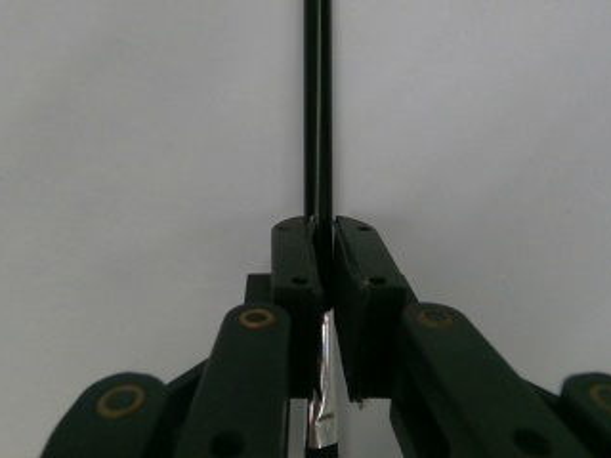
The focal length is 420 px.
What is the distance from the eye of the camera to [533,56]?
0.113 metres

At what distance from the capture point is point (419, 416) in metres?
0.069

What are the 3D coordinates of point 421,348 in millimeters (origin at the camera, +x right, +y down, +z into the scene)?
(18, 19, 66)

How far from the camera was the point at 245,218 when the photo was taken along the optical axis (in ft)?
0.375

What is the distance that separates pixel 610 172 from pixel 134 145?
0.129 metres

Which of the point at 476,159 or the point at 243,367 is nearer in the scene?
the point at 243,367

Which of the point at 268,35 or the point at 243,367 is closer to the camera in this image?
the point at 243,367

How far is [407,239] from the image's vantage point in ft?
0.376

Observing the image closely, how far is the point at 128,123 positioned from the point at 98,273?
1.73 inches

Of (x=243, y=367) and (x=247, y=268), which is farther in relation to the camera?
(x=247, y=268)

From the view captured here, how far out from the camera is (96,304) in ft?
0.377

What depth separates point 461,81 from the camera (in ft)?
0.372

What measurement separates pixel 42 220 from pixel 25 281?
0.019m

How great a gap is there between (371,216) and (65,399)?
0.102 m

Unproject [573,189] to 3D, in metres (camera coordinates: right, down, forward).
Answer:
(0.071, -0.010, 0.114)

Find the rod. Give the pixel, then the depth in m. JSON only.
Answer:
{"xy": [316, 105], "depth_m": 0.114}

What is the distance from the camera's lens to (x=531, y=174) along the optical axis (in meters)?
0.114

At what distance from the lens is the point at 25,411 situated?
11.5 centimetres
